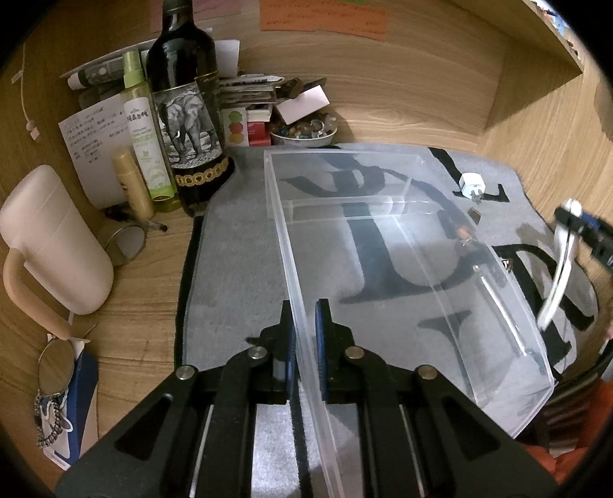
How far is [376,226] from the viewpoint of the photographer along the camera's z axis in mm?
251

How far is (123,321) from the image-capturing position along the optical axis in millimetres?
172

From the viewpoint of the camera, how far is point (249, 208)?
10.13 inches

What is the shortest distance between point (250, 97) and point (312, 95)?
98 millimetres

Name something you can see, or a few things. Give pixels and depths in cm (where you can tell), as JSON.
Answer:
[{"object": "wine bottle", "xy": [184, 111], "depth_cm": 16.4}, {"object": "wall notes", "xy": [326, 17]}]

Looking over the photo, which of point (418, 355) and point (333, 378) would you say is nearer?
point (333, 378)

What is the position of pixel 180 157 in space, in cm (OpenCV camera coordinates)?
(-12.5, -9.0, 19.6)

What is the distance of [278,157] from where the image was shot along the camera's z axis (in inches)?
7.66

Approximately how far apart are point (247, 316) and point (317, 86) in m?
0.310

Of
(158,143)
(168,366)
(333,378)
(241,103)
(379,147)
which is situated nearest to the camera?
(333,378)

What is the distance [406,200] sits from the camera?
9.85 inches

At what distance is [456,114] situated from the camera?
0.390m

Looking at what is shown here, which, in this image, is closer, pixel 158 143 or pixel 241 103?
pixel 158 143

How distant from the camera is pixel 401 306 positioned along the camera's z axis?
193 millimetres

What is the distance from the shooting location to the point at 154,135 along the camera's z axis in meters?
0.196

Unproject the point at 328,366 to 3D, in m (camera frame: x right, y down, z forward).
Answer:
(0.008, 0.041, 0.074)

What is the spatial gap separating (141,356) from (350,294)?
0.199 meters

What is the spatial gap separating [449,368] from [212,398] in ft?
0.611
